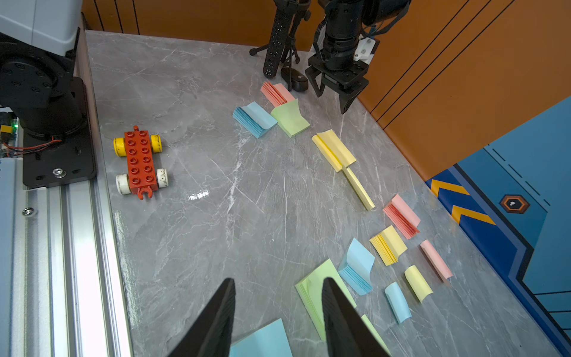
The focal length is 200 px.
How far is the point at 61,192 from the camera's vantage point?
0.269 metres

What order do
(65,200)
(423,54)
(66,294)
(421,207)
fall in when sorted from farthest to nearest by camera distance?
1. (423,54)
2. (421,207)
3. (65,200)
4. (66,294)

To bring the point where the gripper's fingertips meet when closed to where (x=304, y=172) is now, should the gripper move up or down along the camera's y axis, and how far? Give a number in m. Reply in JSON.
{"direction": "up", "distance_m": 0.054}

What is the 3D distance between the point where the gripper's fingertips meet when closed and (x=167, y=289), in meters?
0.231

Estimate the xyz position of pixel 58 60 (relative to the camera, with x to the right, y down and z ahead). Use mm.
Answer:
(-248, -119, 223)

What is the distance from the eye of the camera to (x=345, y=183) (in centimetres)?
46.7

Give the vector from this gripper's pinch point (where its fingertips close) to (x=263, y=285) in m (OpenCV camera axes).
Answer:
(-0.023, 0.102, 0.201)

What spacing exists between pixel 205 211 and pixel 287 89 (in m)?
0.408

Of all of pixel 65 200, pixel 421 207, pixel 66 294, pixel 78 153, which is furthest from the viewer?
pixel 421 207

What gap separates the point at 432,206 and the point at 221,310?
2.076ft

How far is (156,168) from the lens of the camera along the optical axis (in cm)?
32.9

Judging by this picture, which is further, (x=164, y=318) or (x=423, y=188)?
(x=423, y=188)

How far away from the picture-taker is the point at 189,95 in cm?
43.3

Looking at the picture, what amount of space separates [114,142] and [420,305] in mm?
582

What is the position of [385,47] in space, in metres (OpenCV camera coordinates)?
(0.337, -0.370, 0.629)

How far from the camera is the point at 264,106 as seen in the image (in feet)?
1.666

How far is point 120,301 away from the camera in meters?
0.235

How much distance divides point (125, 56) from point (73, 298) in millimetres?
431

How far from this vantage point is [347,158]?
1.637 ft

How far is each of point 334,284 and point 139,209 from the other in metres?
0.303

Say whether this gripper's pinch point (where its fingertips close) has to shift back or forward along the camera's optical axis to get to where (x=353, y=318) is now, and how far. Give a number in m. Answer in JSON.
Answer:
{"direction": "back", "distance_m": 0.027}

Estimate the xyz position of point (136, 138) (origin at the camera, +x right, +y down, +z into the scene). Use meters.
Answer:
(-0.223, -0.052, 0.312)

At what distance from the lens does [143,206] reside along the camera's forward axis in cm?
29.3

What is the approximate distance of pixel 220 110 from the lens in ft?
1.451

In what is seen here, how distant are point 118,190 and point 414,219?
1.947ft

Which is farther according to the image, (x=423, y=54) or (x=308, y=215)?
(x=423, y=54)

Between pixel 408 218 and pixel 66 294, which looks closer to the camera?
pixel 66 294
